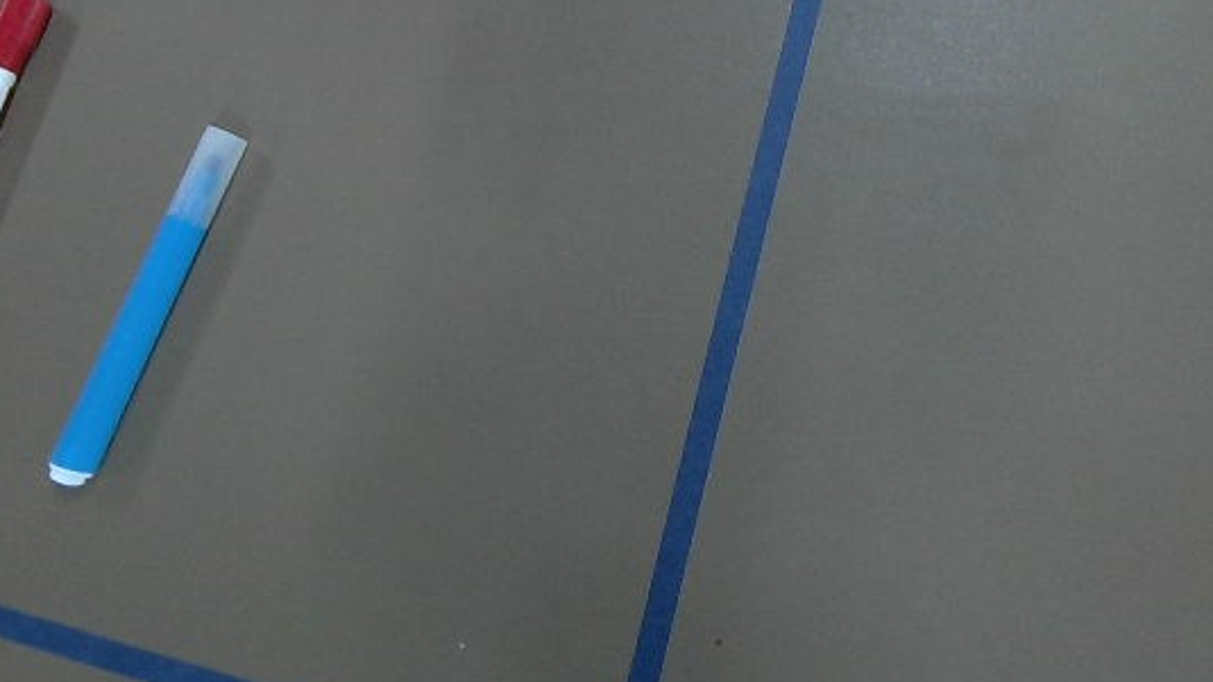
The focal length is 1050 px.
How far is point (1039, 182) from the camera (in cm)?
36.6
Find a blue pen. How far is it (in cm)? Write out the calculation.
Pixel: (166, 266)
Endpoints: (65, 483), (227, 131)
Span in the image = √((227 - 65)² + (483 - 131)²) = 387 px
True span ≈ 13.3 cm
Distance from the camera = focal length × true span / span in the image = 1050 × 13.3 / 387 = 36.1 cm
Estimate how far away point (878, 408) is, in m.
0.35
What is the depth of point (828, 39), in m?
0.38
